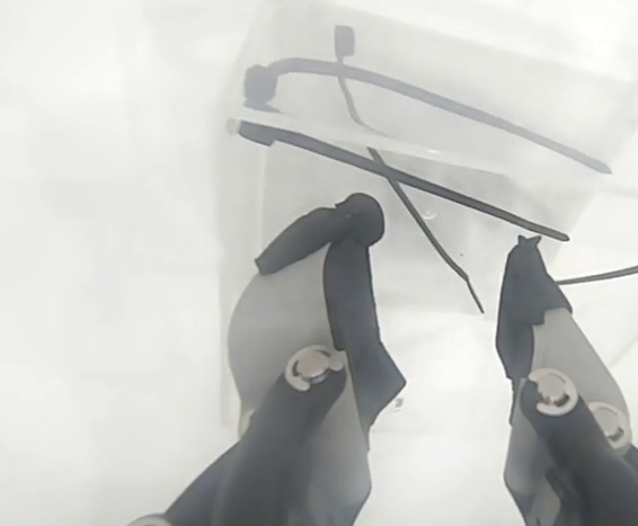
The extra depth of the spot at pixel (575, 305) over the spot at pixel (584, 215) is three centimetres.
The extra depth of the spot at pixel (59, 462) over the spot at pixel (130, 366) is six centimetres.
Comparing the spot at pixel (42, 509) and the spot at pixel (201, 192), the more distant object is the spot at pixel (42, 509).
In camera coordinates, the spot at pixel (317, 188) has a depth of fourteen centimetres.
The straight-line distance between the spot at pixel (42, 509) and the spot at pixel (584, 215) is thirty-one centimetres.
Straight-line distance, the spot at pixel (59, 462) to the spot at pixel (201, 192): eighteen centimetres.
